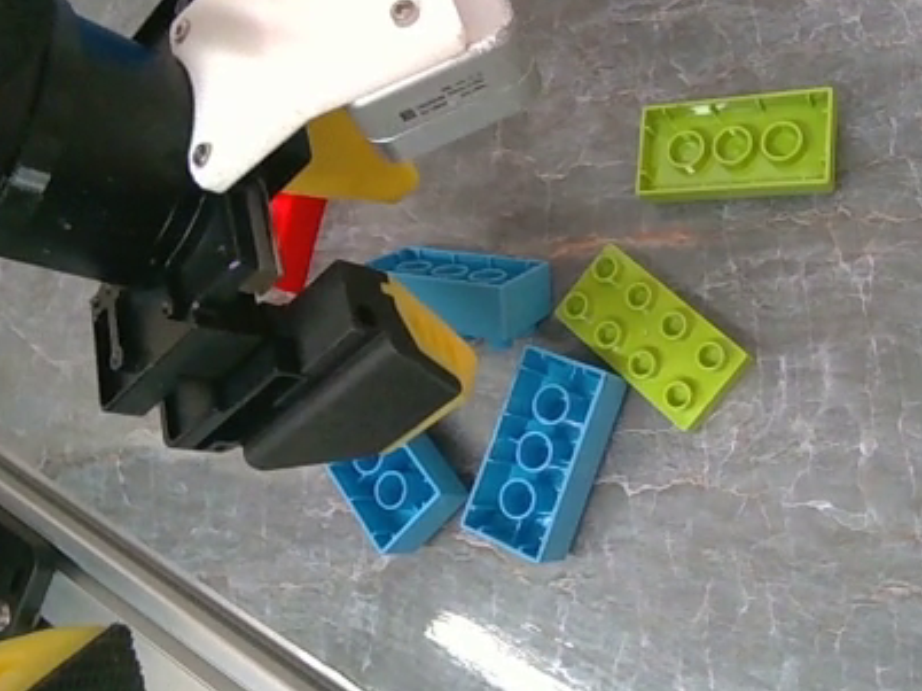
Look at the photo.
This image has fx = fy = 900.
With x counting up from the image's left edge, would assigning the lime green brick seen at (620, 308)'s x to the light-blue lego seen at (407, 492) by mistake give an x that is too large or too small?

too large

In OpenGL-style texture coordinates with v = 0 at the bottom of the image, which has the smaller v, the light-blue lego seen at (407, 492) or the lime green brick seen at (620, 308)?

the light-blue lego

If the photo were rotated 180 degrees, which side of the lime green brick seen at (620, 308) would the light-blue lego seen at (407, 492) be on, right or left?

right

